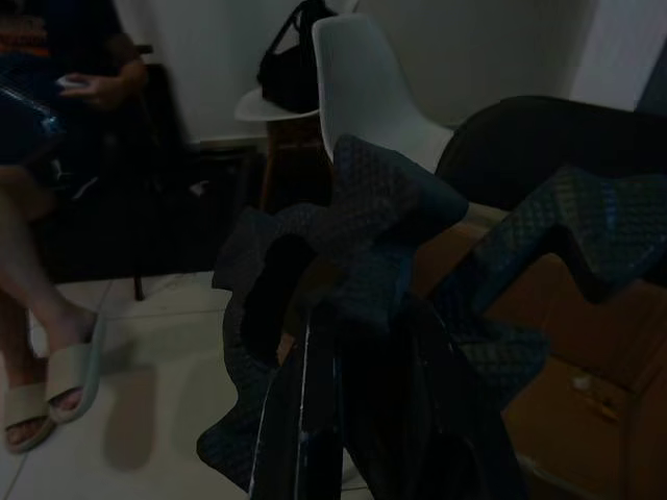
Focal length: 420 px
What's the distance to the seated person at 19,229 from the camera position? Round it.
About 33 in.

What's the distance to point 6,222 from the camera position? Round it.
About 32 in.

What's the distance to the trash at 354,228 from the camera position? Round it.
About 4 in.

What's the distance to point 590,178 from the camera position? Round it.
About 4 in.

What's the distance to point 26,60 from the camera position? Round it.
About 38 in.

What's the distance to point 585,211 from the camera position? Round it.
About 4 in.

